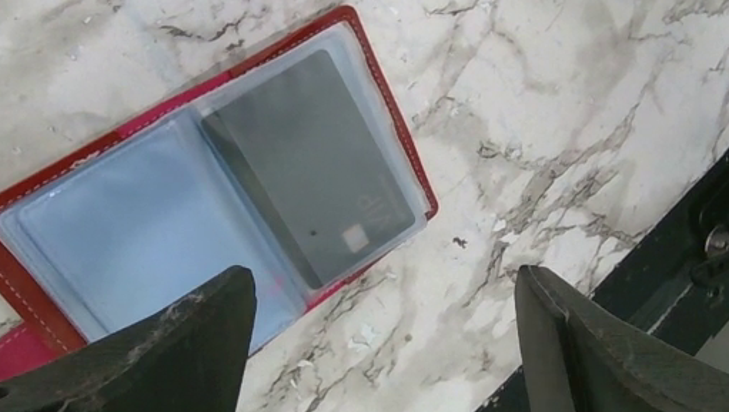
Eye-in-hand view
The dark card @ (310, 168) lies at a distance from the bluish-grey card @ (127, 245) of about seven centimetres.
The bluish-grey card @ (127, 245) has a depth from the camera of twenty-two centimetres.
In this image, the depth of the dark card @ (310, 168) is roughly twenty-four centimetres.
A straight line from pixel (589, 407) to pixel (501, 260) would be twenty-four centimetres long.
The picture puts pixel (726, 30) at a depth of thirty-eight centimetres.
The distance between the camera and pixel (578, 46) comes out to thirty-two centimetres.
